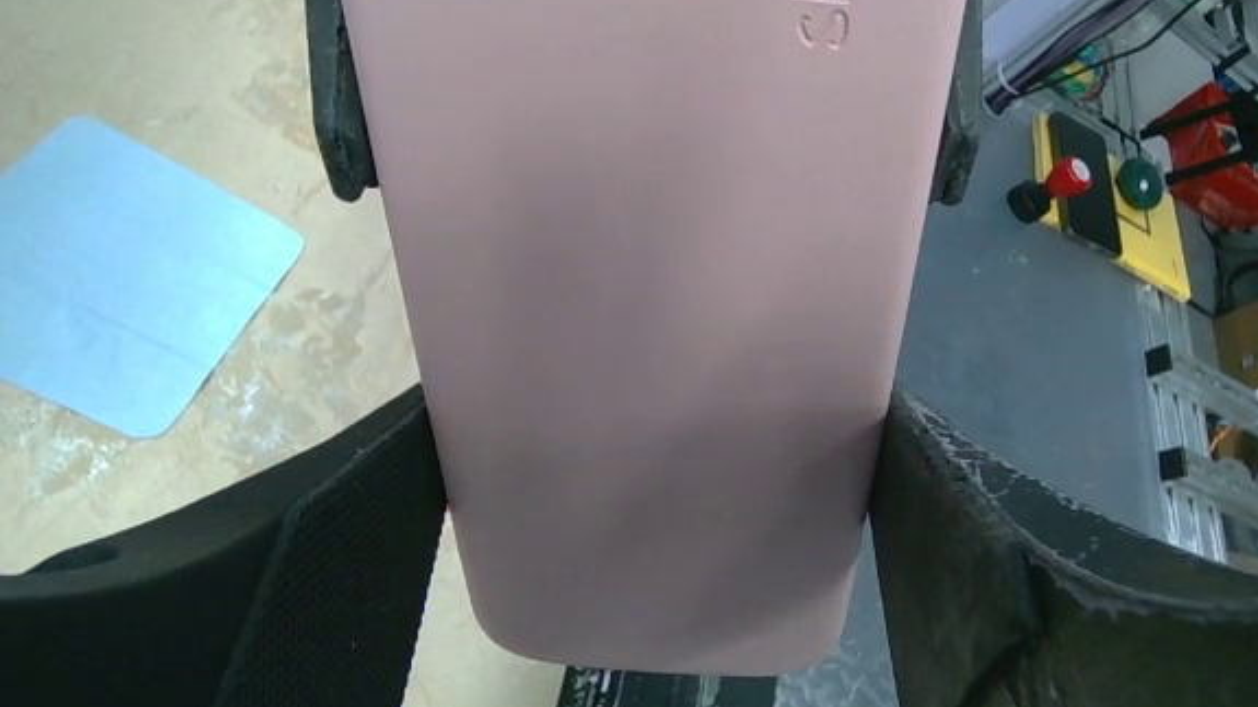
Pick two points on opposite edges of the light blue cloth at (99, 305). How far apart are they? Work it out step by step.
Actual span ≈ 13.8 cm
Edge pixels: (48, 397), (177, 166)
Span in pixels = sqrt((177 - 48)^2 + (397 - 166)^2) = 265 px
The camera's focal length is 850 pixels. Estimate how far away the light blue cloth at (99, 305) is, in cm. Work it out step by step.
Depth = focal length * actual span / span in pixels = 850 * 13.8 / 265 = 44.3 cm
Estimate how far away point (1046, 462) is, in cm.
72.8
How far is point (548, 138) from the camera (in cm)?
9.7
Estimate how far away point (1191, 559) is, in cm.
7.5
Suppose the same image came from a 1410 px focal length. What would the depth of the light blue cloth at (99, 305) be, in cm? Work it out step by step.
Depth = focal length * actual span / span in pixels = 1410 * 13.8 / 265 = 73.4 cm
